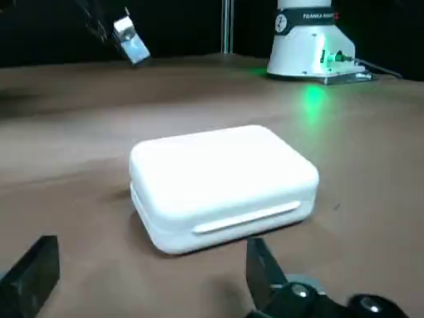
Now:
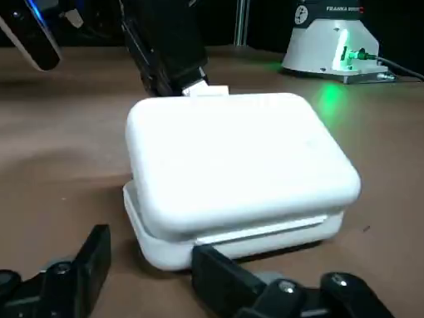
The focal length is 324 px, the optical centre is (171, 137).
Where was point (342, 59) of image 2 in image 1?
[321, 62]
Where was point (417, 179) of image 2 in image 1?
[385, 165]
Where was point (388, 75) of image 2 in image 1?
[366, 75]
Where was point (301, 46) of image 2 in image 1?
[283, 52]
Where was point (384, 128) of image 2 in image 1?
[359, 123]
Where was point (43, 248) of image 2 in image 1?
[69, 240]
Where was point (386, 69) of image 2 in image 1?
[363, 69]
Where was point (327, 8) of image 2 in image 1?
[304, 16]
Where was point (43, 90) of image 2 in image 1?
[45, 108]
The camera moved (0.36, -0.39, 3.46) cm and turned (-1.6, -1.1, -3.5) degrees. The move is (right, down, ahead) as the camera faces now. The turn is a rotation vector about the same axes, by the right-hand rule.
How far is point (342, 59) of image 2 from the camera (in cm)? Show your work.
Same point in image 1: (321, 62)
Lens distortion: small
With the camera's turn undone = (321, 62) rotated by (1.6, 1.1, 3.5) degrees = (334, 61)
Shift in x = 334 - 342 = -8 px, too small to triangulate
Depth by eye ≈ 62.2 cm
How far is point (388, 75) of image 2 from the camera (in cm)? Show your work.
Same point in image 1: (366, 75)
Lens distortion: small
With the camera's turn undone = (366, 75) rotated by (1.6, 1.1, 3.5) degrees = (379, 77)
Shift in x = 379 - 388 = -9 px, too small to triangulate
Depth by eye ≈ 65.2 cm
